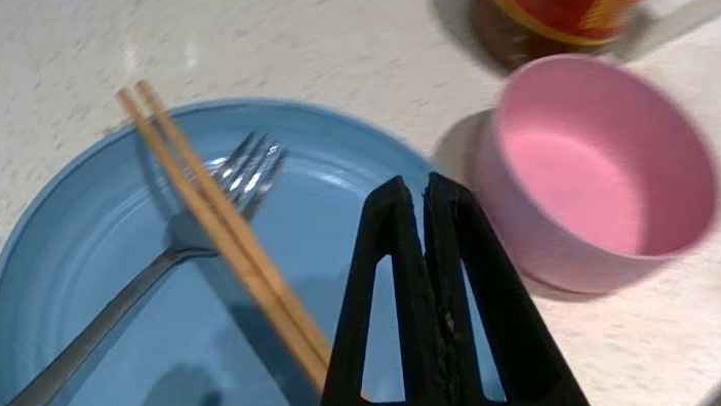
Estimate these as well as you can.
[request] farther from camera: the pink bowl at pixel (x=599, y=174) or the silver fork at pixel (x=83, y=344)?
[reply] The pink bowl
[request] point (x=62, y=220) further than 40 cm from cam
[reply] No
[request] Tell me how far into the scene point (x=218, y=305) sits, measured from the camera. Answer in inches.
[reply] About 10.9 in
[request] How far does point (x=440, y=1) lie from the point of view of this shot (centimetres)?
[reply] About 42.0 cm
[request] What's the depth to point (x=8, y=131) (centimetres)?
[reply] About 30.9 cm
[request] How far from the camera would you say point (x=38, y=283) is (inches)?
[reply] About 10.0 in
